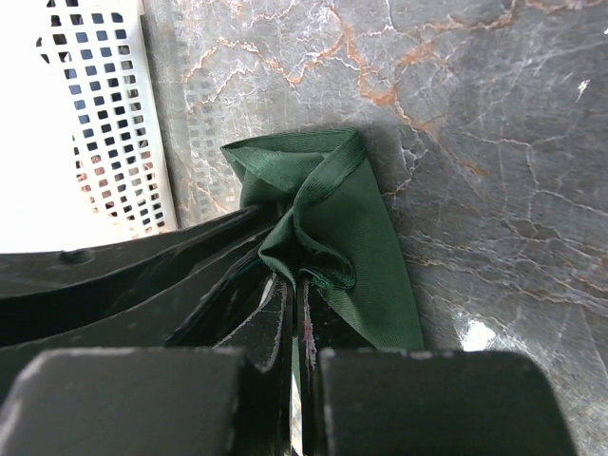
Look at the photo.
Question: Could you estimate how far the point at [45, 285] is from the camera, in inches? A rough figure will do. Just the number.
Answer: 4

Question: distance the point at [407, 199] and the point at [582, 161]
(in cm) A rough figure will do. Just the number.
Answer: 5

